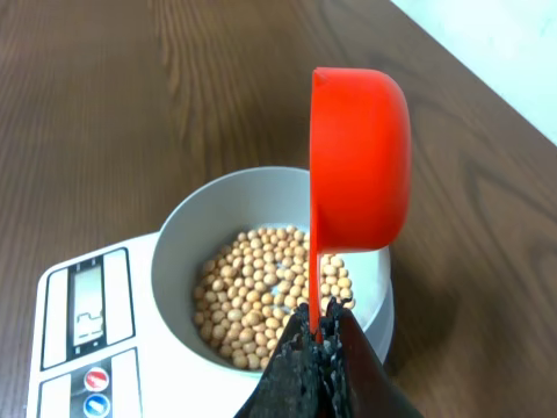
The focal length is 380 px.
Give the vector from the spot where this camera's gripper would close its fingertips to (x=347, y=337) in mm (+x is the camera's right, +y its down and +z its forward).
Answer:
(6, -8, -19)

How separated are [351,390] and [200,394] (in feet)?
0.573

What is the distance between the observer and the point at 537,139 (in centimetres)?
36.3

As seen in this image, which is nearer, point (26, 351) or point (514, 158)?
point (26, 351)

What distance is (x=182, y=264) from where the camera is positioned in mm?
214

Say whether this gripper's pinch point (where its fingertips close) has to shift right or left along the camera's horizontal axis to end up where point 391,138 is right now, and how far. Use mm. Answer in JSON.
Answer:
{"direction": "right", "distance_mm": 25}

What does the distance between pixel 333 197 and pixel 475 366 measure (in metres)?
0.196

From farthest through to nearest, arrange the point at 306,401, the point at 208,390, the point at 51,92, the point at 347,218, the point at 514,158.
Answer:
the point at 51,92, the point at 514,158, the point at 208,390, the point at 347,218, the point at 306,401

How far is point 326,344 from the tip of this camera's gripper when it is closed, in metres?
0.017

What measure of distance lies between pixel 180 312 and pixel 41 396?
9.9cm

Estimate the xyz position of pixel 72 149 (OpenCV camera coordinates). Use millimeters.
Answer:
(-195, -57, 374)

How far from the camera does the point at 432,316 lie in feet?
0.831

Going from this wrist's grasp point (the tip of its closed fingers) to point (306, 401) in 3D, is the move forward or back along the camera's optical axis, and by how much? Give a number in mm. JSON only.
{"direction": "back", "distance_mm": 34}

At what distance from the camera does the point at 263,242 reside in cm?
24.2

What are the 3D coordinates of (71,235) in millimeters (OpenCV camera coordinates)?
(-162, 21, 310)

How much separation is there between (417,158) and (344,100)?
0.877 ft

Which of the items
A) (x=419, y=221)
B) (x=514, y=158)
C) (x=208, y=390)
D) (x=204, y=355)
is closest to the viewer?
(x=204, y=355)

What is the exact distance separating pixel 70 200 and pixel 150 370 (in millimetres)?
183

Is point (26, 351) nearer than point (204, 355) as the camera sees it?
No

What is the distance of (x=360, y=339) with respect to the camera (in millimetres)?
74

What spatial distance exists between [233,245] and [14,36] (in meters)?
0.482

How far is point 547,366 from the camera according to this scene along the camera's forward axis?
228 mm

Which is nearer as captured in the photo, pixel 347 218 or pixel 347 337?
pixel 347 337

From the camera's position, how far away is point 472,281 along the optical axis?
0.880ft

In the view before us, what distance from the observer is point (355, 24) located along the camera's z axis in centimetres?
52.2

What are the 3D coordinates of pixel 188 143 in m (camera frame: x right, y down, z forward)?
(-0.086, -0.064, 0.374)

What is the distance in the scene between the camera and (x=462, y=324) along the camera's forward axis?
24.9 cm
